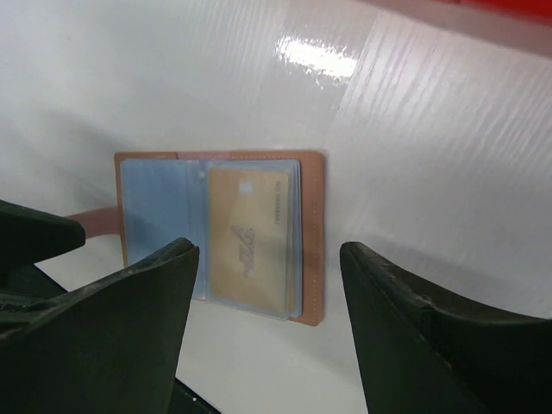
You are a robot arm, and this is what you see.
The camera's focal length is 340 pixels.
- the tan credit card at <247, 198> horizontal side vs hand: left
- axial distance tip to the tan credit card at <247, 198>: 0.053 metres
